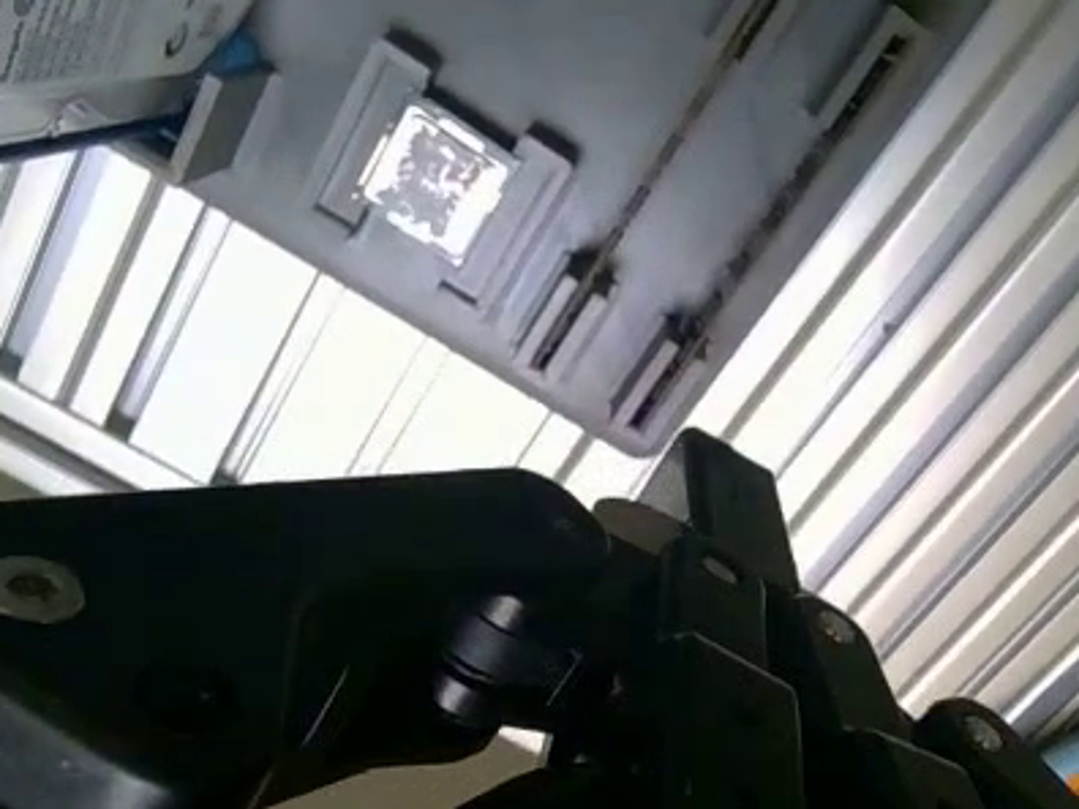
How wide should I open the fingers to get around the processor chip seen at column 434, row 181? approx. 3.6 centimetres
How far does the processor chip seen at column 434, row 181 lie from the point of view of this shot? approx. 31.5 centimetres
